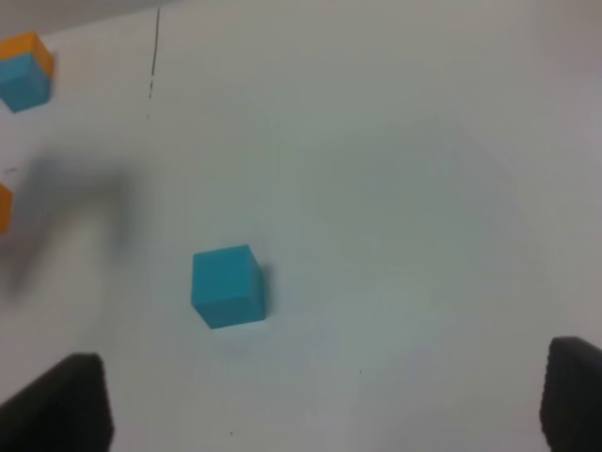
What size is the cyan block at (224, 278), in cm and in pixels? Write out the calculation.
Actual size ≈ 5.5 cm
Edge pixels: (220, 250), (233, 324)
Apparent size = √((233 − 220)² + (324 − 250)²) = 75 px
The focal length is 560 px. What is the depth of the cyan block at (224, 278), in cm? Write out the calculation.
Distance from the camera = focal length × actual size ÷ apparent size = 560 × 5.5 ÷ 75 = 41.1 cm
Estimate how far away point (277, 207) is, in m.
0.48
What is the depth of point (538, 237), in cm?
41.9
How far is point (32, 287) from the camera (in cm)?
47.0
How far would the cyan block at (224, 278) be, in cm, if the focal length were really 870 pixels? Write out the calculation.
Distance from the camera = focal length × actual size ÷ apparent size = 870 × 5.5 ÷ 75 = 63.8 cm
